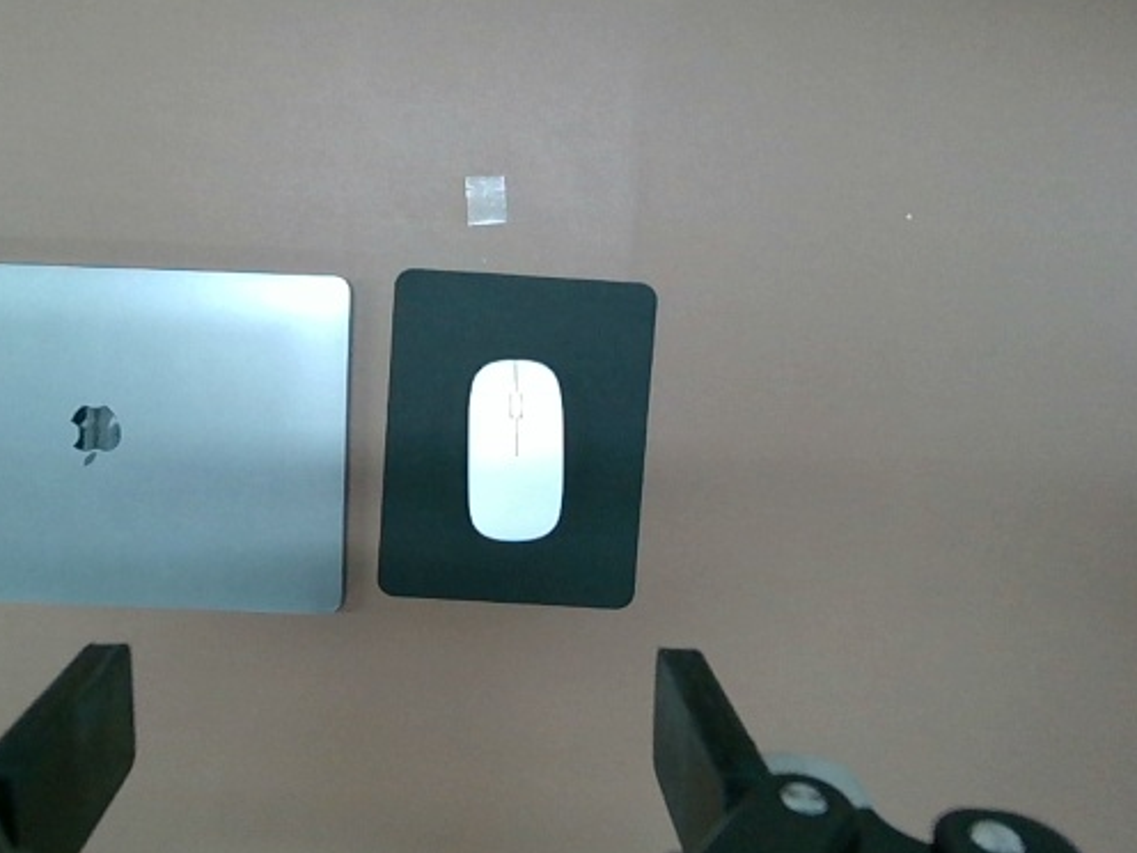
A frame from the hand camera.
Q1. Compare the white mouse at pixel (514, 466) and the silver laptop at pixel (85, 436). Which is longer in real life?
A) the silver laptop B) the white mouse
A1. A

Q2. So in this shot, is the silver laptop at pixel (85, 436) right or left of the white mouse at pixel (514, 466)?
A) right B) left
A2. B

Q3. To get the white mouse at pixel (514, 466) to the small tape square at pixel (482, 191), which way does it have to go in the frame: down or up?
A) down B) up
A3. B

Q4. which direction does the small tape square at pixel (482, 191) need to be dragged to reach the silver laptop at pixel (85, 436), right or left?
A) right B) left
A4. B

Q5. For the small tape square at pixel (482, 191) to reach the silver laptop at pixel (85, 436), which vertical direction in the image does it need to move?
A) down B) up
A5. A

